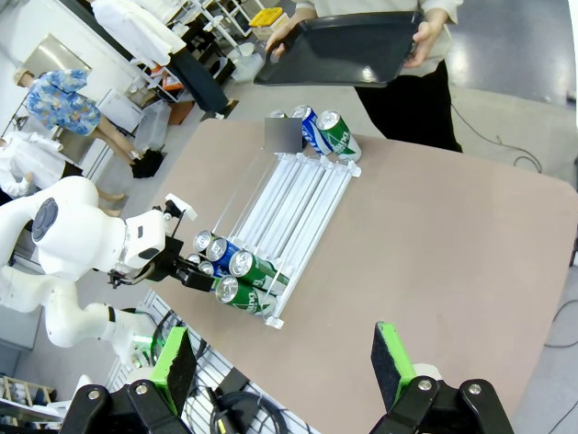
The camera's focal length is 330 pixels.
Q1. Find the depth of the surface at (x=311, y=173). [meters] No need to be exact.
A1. The camera is 0.78 meters from the surface at (x=311, y=173).

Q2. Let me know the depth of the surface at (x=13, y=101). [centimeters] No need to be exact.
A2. About 256 centimeters from the camera.

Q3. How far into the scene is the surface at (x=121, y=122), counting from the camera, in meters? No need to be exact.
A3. It's roughly 3.22 meters from the lens.

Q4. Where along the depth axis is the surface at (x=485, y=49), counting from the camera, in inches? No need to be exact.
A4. The camera is 68 inches from the surface at (x=485, y=49).

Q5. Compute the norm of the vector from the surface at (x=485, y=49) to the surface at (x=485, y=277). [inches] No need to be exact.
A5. Roughly 78 inches in a straight line.

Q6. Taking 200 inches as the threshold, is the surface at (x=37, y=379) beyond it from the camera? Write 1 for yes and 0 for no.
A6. 0

